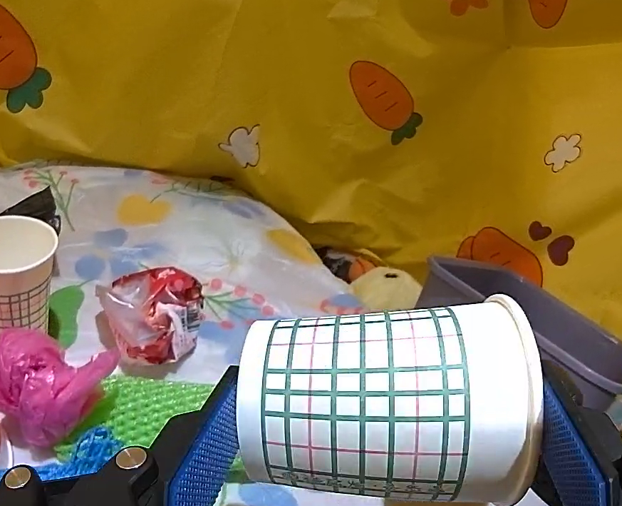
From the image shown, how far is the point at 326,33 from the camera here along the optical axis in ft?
1.870

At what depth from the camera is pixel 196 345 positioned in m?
0.324

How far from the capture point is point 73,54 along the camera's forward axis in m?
0.425

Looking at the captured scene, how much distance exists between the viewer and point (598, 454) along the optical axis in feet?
0.210

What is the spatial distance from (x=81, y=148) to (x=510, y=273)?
1.929 feet

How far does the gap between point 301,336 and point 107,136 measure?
1.565 ft

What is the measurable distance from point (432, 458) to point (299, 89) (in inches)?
22.10

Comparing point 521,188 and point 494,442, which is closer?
point 494,442

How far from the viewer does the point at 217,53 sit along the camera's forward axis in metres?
0.436

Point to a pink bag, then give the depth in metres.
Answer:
(30, 385), 0.175 metres

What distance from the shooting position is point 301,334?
116 mm

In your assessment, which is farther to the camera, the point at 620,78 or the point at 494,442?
the point at 620,78

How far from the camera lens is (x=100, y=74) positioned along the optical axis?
1.438 ft

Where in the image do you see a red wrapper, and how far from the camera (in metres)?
(154, 317), 0.283 metres

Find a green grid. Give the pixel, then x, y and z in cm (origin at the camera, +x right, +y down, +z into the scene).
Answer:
(385, 405), at (1.7, 3.6, 9.8)

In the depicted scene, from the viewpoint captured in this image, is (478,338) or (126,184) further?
(126,184)

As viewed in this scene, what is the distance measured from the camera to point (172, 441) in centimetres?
8.5

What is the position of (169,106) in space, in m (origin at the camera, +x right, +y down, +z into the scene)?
(-0.171, -0.169, 0.474)

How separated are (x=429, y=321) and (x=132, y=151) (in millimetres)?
495

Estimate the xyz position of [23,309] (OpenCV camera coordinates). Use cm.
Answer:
(-18.2, 3.3, 22.5)
